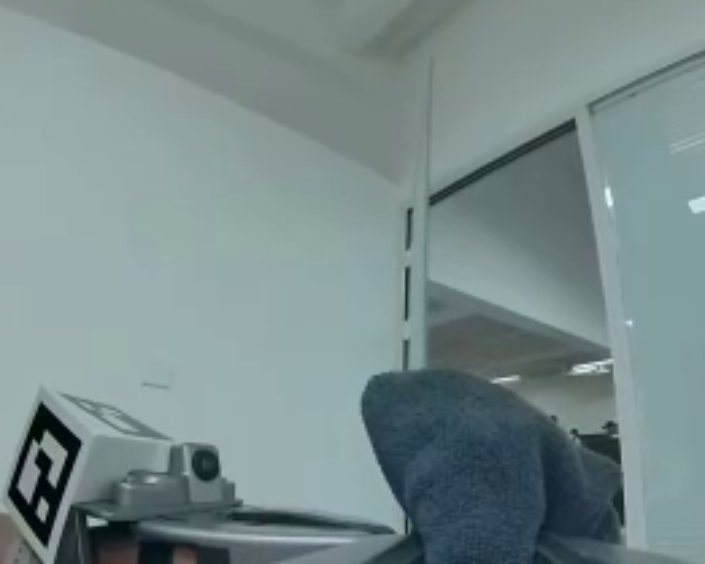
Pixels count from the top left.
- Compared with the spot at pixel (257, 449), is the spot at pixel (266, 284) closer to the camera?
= no
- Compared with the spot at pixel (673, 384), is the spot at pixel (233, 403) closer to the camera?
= no
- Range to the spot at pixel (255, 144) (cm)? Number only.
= 165
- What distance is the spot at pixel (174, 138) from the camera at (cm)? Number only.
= 149
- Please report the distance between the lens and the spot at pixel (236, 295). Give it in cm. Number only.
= 143
